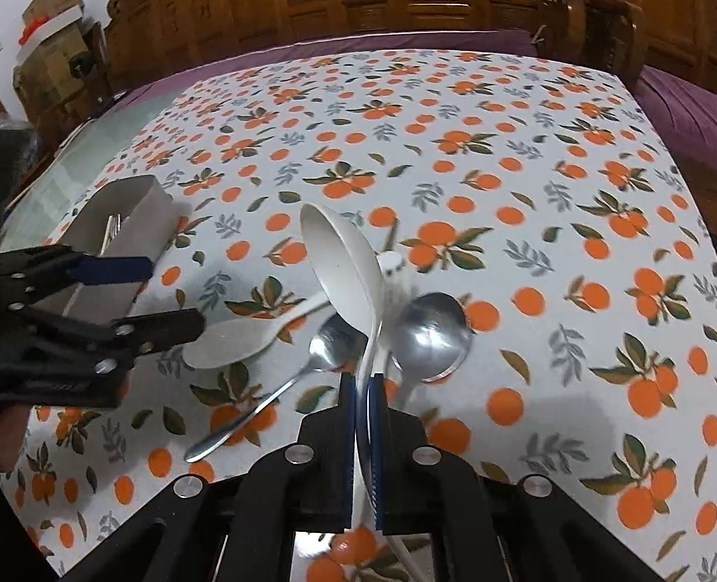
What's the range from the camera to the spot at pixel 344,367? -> Approximately 20.2 cm.
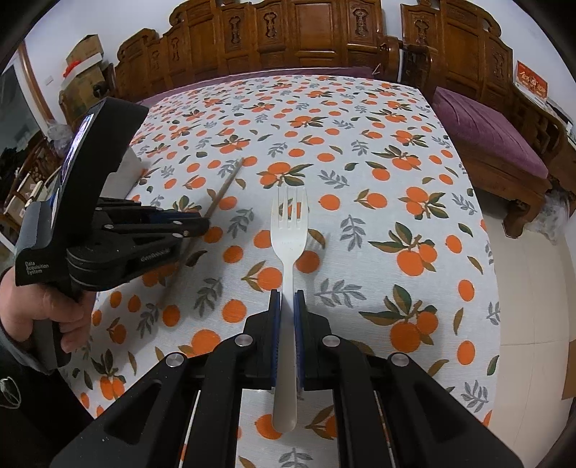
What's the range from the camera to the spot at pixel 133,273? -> Approximately 10.8 cm.
